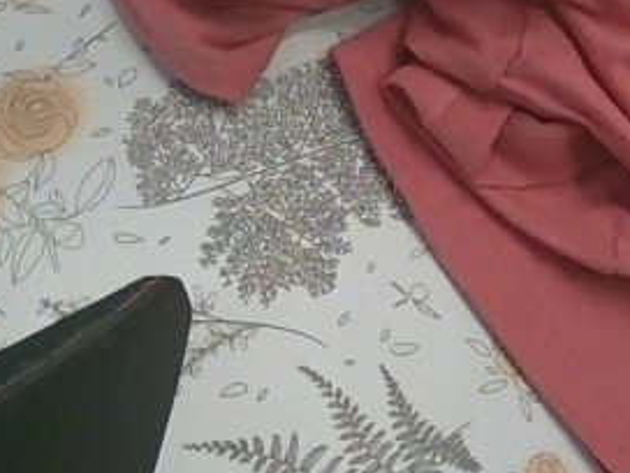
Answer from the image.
1. How much distance separates the camera from the surface at (506, 52)?
31.3 cm
2. The surface at (508, 284) is how far from the camera?
33.0 cm
3. Depth reading at the surface at (332, 455)?
30.0 cm
4. Give me the depth of the surface at (19, 77).
31.0 cm
5. The surface at (165, 195) is how far from the camera?
31.0 cm
